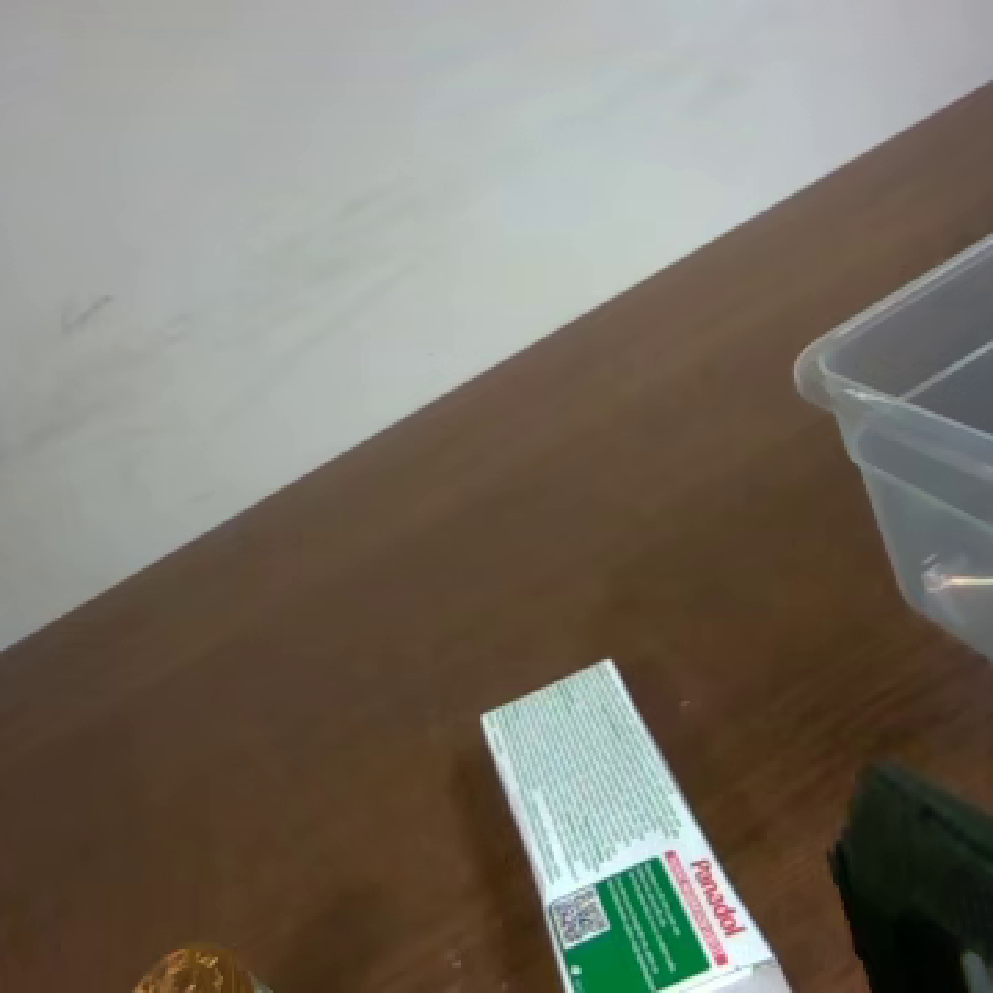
Input: How far ahead of the fingertips, along the approach axis, is the box seen at (649, 919)?
Output: around 3.5 inches
Input: what's the side-to-side gap from the fingers to the box seen at (649, 919)
Output: right 2.4 inches
Input: on the wrist cam picture how far up or down is the box seen at (649, 919) from where the fingers aim
Output: down 5.0 inches
